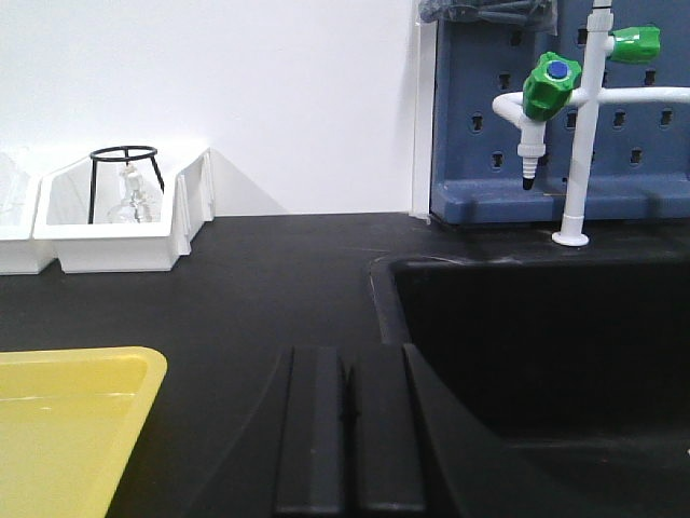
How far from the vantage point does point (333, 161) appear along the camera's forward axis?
2.729 ft

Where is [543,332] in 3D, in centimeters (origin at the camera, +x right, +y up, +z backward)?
(26.0, -11.8, -70.1)

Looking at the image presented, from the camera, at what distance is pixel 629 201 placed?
2.393ft

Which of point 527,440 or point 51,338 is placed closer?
point 51,338

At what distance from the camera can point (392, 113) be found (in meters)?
0.807

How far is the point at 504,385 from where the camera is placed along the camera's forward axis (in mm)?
725

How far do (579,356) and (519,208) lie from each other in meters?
0.214

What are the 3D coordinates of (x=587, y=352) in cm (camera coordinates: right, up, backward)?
(32.3, -14.7, -71.8)

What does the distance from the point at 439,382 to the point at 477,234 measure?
24.82 inches

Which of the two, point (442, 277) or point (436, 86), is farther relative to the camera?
point (436, 86)

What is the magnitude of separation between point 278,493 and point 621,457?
73.2 centimetres

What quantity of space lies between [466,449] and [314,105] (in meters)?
0.760

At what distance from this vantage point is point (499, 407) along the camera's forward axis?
2.400 feet

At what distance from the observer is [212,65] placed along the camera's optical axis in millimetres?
773

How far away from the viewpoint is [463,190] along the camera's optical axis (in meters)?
0.756

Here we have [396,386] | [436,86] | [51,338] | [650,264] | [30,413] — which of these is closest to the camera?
[396,386]

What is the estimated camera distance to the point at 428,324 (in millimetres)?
696

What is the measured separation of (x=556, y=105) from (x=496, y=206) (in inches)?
9.00

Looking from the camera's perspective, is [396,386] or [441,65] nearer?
[396,386]

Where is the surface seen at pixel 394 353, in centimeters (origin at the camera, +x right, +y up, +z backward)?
(1.0, -2.4, -11.3)

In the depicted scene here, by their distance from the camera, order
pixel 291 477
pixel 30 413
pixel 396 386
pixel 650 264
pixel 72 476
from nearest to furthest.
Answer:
pixel 291 477, pixel 396 386, pixel 72 476, pixel 30 413, pixel 650 264

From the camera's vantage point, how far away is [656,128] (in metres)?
0.797

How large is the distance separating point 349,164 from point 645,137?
44.3cm
